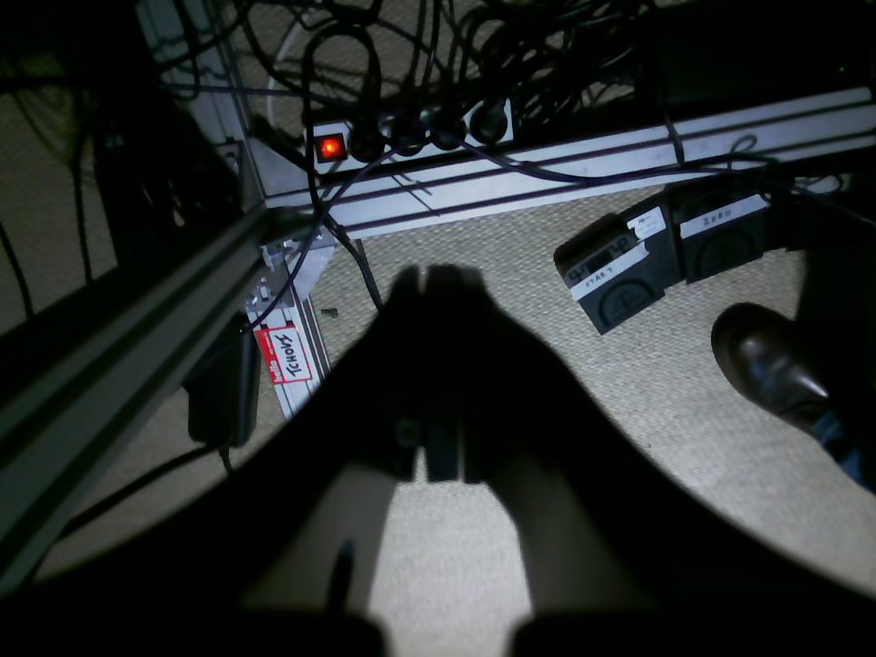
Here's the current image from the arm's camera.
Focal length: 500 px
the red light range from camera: 50.8 centimeters.
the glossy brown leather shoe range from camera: 61.6 centimeters.
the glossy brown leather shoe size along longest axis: 17.0 centimeters.
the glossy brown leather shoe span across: 9.8 centimeters.
